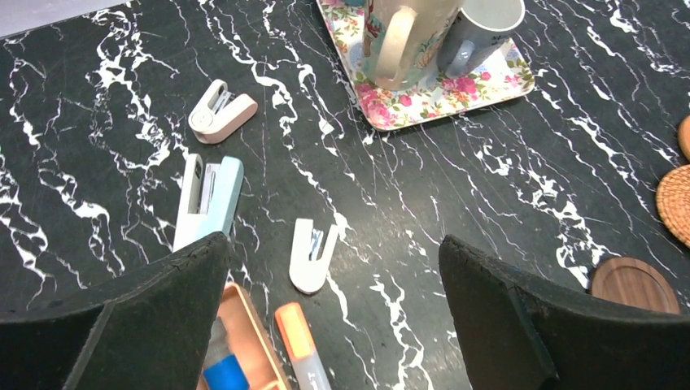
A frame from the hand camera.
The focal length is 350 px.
**Quick check: how far is the spot at 656,175 from the spot at 400,69 (cm)? Digits only.**
32

**Which is nearer to us in this shot, the spot at 461,266 or the spot at 299,275?**
spot at 461,266

**Looking at this photo, is the spot at 287,102 or the spot at 288,334 farther from where the picture was taken?**
spot at 287,102

